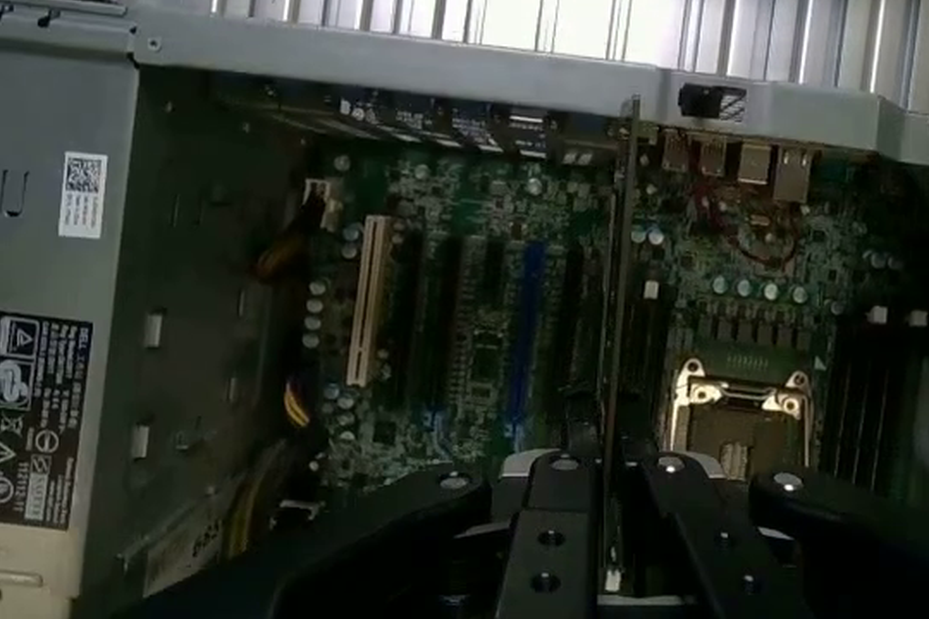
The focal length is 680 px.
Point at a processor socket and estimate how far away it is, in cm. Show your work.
Position in the image: (749, 425)
Opposite edges: (669, 413), (809, 431)
Size in the image = sqrt((809 - 669)^2 + (431 - 413)^2) = 141 px
Physical size ≈ 7.4 cm
Depth = focal length * physical size / size in the image = 680 * 7.4 / 141 = 35.7 cm
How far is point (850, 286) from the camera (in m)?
0.352
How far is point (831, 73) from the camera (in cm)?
36.8
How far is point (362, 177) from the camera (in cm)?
35.2
